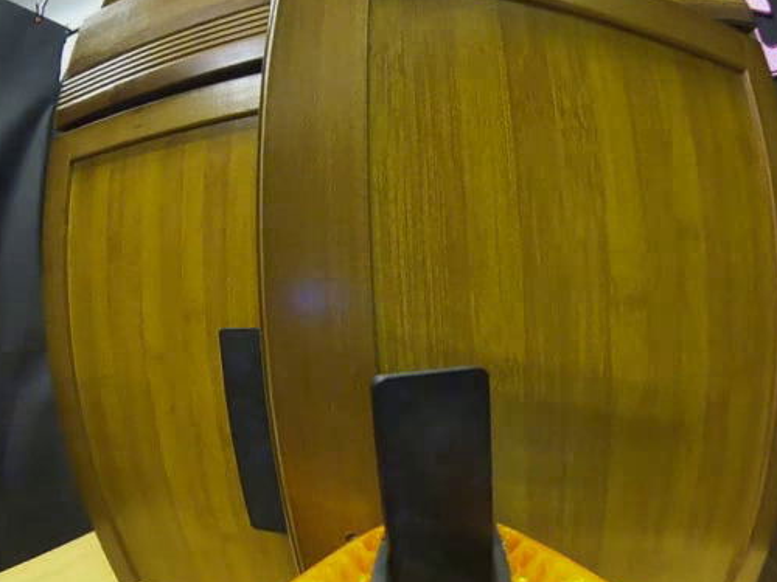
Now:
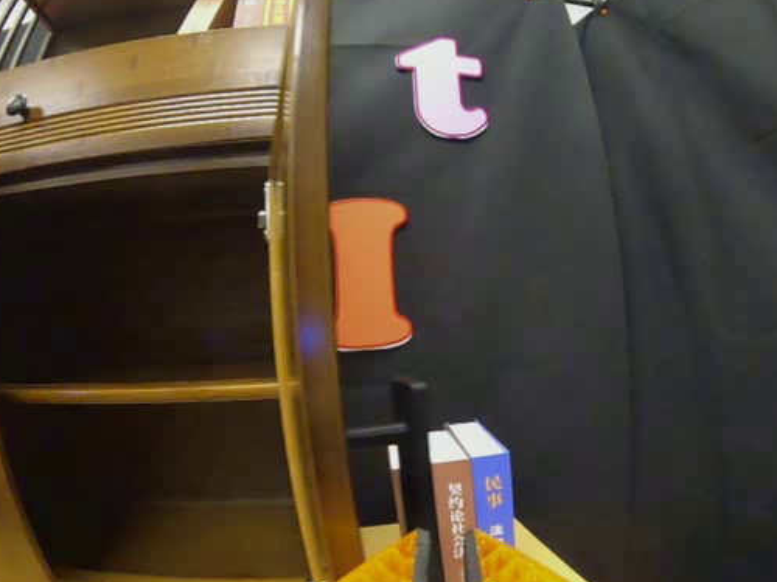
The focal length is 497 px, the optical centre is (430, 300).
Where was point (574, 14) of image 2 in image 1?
out of view
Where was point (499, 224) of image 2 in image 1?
out of view
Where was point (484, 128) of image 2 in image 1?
out of view
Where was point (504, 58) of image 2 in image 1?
out of view
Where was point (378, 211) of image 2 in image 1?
hidden
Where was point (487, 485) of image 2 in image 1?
out of view
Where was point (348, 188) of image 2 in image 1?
hidden
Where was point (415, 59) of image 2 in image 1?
out of view
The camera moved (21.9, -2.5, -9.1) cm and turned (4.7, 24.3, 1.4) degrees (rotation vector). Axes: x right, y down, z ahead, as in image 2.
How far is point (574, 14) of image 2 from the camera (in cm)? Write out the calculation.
Match in image 1: out of view, so can't triangulate
Depth ≈ 114.3 cm
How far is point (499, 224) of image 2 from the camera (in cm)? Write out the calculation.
Match in image 1: out of view, so can't triangulate
Depth ≈ 99.5 cm
